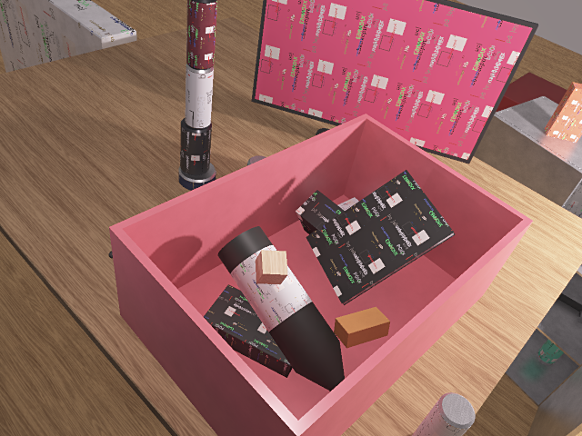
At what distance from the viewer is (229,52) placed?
1.67m

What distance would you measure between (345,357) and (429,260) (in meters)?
0.33

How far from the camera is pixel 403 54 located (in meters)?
1.13

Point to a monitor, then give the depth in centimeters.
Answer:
(391, 65), 115.5 centimeters

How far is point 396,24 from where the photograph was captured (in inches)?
43.04

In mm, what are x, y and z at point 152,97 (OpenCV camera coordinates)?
(-384, -334, 1401)

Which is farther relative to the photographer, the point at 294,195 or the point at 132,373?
the point at 294,195

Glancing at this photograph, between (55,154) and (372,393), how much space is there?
88.1 cm

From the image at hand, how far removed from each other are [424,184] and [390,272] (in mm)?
232

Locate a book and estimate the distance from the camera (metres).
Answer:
(378,237), 0.937 metres

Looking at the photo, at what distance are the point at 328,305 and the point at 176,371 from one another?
1.050 ft

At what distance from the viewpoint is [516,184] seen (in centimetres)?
137.1

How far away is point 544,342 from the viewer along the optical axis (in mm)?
2029

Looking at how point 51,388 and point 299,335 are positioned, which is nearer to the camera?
point 299,335

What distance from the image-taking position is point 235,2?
13.337 ft

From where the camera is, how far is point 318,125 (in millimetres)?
1430

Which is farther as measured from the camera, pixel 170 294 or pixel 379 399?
pixel 379 399

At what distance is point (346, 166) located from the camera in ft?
3.74

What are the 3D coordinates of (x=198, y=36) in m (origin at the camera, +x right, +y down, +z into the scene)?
(-0.168, -0.329, 0.918)
